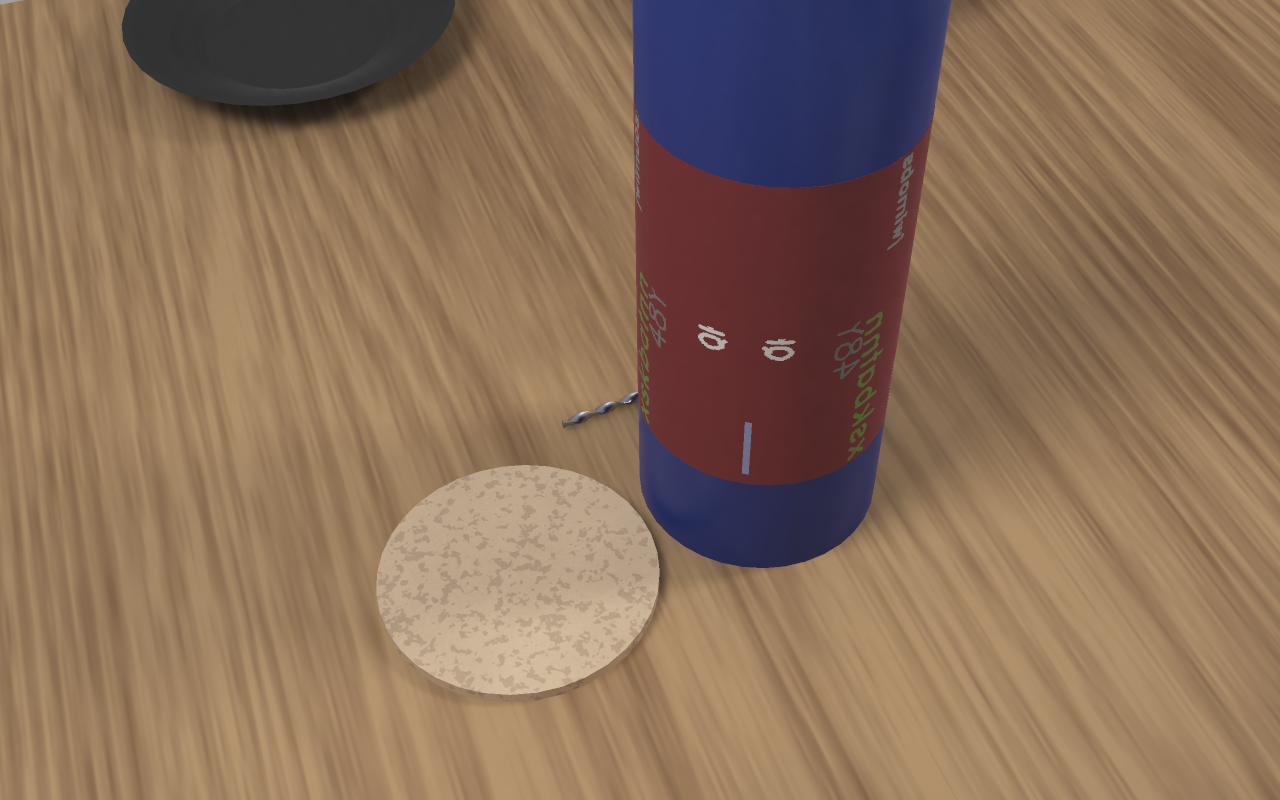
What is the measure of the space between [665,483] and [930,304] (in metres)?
0.14

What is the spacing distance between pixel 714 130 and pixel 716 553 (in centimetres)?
15.9

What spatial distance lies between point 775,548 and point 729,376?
0.08 m

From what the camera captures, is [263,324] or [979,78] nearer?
[263,324]

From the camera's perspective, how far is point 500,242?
1.901 feet

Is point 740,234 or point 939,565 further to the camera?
point 939,565

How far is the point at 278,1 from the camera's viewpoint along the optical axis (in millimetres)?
684

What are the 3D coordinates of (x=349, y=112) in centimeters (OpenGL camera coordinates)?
(-12.0, 11.8, -63.5)

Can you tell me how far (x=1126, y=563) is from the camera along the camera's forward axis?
475 millimetres

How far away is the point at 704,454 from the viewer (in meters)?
0.44

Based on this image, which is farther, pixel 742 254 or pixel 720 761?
pixel 720 761

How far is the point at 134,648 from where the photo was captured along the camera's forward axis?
457 millimetres

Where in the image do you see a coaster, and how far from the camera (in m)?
(518, 583), 0.467 m

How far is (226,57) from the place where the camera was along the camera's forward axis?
656 millimetres

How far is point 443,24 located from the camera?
2.118 ft

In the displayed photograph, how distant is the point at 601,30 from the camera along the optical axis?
2.210 ft

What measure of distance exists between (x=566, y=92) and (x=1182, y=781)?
367 mm

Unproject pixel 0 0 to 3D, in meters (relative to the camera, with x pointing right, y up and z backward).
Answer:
(-0.875, 0.546, -2.110)
